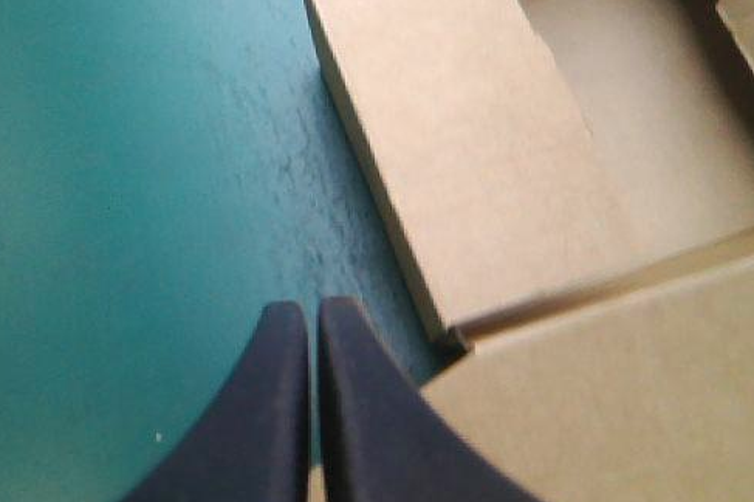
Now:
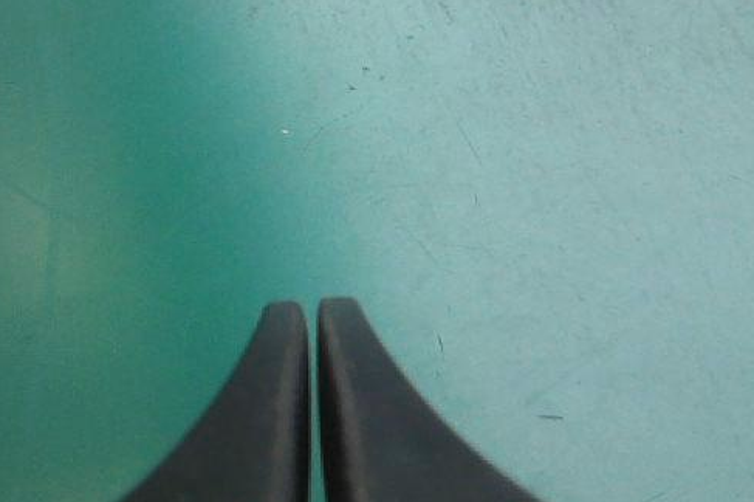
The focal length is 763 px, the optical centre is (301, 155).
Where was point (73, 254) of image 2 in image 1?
out of view
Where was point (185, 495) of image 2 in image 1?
on the gripper
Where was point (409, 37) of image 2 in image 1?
hidden
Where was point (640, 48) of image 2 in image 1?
hidden
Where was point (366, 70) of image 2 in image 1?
hidden
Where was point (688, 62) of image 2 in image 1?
hidden
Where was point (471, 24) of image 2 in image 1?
hidden
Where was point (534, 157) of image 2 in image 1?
hidden
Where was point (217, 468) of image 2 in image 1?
on the gripper
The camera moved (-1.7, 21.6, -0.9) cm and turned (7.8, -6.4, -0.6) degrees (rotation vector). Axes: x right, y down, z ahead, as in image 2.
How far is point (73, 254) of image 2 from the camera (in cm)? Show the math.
In image 1: out of view, so can't triangulate
Depth by eye: about 37.5 cm
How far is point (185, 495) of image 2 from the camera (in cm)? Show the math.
In image 1: it moves with the camera, so can't triangulate
Depth by eye: about 6.9 cm
